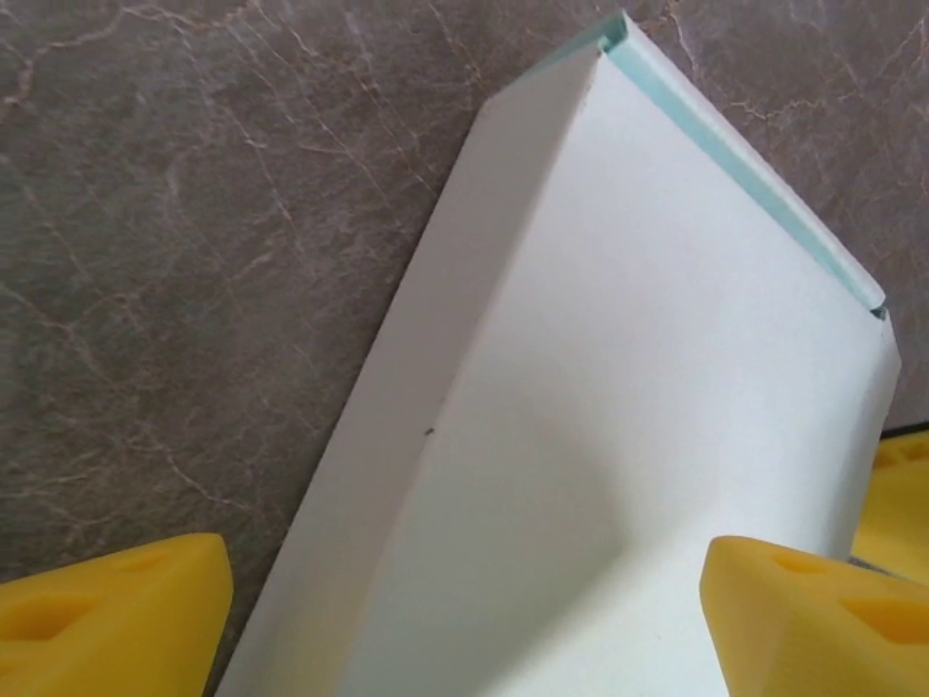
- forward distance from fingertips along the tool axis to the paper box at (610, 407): 14 mm
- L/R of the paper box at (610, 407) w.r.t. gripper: right
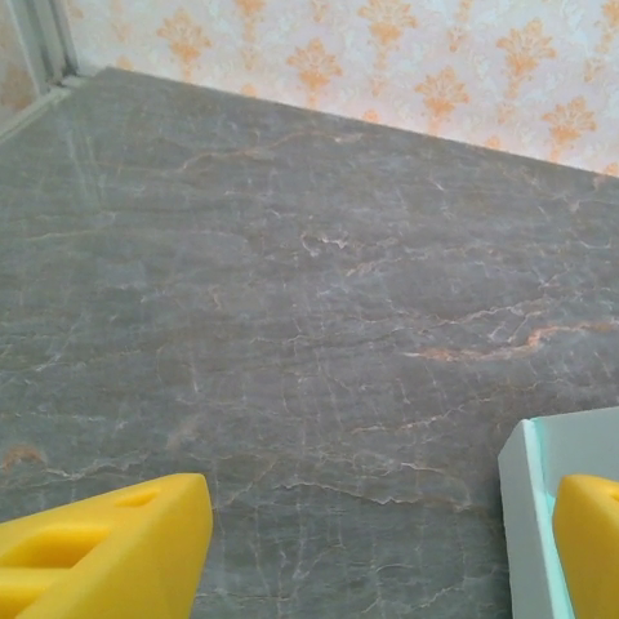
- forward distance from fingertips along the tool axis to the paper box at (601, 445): 82 mm
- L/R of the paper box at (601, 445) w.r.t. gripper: right
